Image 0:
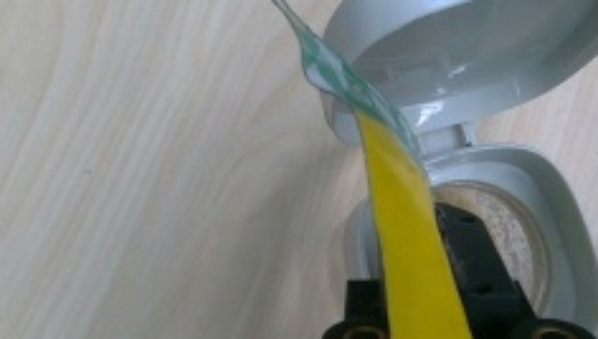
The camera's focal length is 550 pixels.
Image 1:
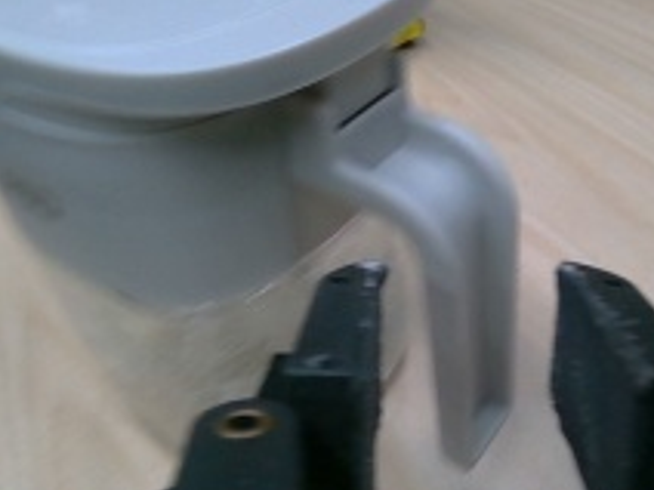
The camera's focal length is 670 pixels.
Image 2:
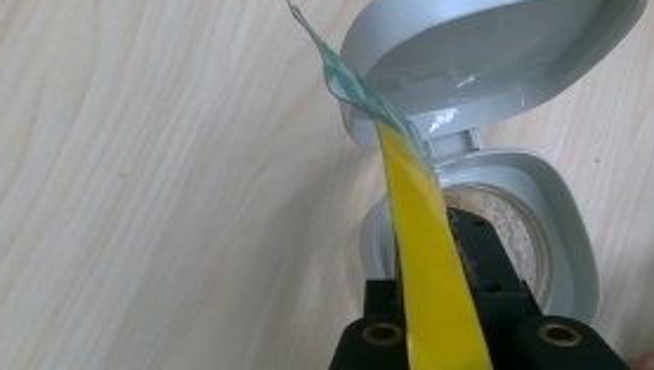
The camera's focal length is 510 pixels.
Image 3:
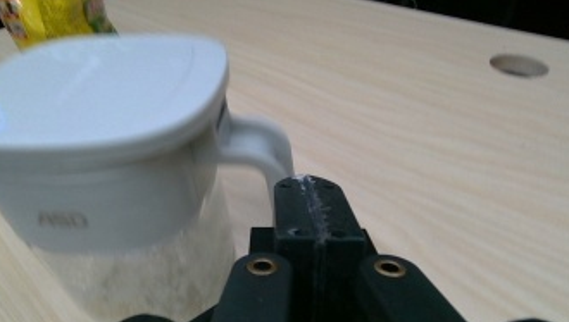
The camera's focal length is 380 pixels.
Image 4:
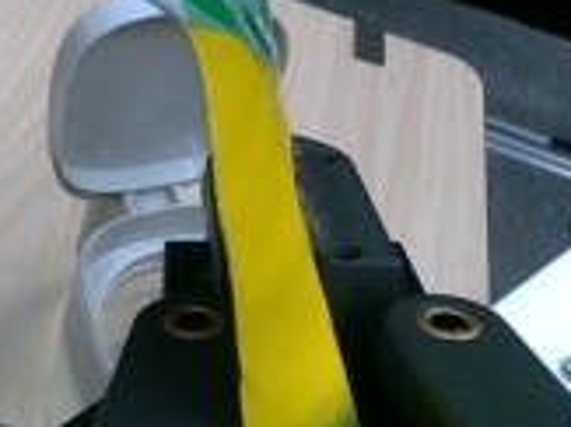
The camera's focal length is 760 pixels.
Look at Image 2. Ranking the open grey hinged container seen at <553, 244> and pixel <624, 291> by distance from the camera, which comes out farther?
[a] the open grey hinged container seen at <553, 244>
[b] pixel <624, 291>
b
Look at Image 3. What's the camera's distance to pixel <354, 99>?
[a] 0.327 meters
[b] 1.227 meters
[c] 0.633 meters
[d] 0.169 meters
a
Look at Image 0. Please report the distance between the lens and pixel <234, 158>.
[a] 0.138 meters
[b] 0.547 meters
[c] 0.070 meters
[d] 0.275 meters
d
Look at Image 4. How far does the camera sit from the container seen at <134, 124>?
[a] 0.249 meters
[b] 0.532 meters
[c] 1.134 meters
a
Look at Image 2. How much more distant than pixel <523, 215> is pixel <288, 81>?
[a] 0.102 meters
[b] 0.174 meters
a
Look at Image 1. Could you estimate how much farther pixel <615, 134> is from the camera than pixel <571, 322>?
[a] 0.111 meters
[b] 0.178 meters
b
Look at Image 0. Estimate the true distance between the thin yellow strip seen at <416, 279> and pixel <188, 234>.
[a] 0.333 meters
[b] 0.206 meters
b
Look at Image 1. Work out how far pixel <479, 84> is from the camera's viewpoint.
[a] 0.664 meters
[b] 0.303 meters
b
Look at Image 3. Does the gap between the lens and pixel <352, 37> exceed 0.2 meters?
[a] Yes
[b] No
a
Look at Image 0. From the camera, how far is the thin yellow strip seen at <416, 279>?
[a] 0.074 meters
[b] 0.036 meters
a
